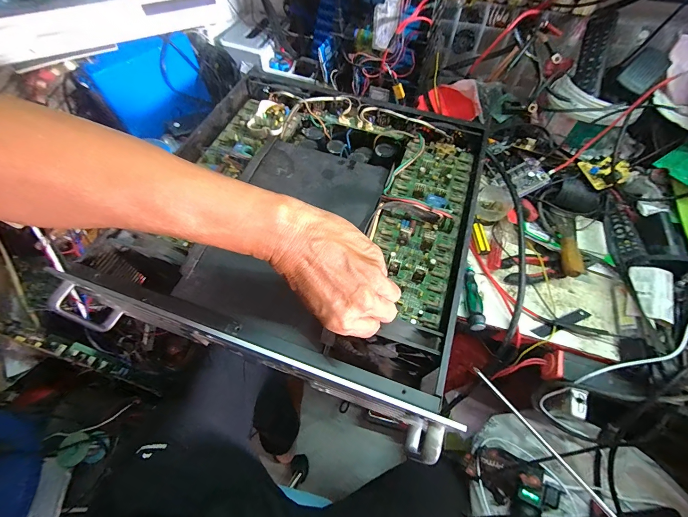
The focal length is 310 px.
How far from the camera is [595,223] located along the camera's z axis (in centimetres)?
54.7

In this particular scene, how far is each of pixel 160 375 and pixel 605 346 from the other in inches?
37.41

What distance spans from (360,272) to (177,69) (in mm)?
582

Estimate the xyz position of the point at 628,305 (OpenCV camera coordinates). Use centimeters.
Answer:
(42.1, 7.0, 45.8)

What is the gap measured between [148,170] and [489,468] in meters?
0.63

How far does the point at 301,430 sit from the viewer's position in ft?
3.14

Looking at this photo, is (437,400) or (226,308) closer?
(437,400)

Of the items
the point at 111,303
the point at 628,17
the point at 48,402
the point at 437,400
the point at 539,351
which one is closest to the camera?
the point at 437,400

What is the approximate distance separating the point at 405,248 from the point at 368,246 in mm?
150

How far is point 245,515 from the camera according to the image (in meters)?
0.43

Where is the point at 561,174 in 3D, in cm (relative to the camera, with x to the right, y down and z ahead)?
(38.2, -14.8, 54.4)

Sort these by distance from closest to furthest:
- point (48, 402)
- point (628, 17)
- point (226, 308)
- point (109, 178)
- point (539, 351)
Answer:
1. point (109, 178)
2. point (226, 308)
3. point (539, 351)
4. point (628, 17)
5. point (48, 402)

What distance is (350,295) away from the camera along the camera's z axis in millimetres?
256

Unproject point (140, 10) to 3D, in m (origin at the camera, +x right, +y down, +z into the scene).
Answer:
(-0.307, -0.374, 0.468)

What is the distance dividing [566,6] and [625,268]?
1.526 ft

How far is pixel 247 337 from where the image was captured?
12.82 inches

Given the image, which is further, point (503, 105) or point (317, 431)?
point (317, 431)

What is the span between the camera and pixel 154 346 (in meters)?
0.81

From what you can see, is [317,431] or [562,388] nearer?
[562,388]

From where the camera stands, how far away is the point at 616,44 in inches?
22.38

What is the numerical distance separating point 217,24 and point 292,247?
71.4cm

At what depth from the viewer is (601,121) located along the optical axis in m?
0.52

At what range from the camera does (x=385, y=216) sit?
1.446ft
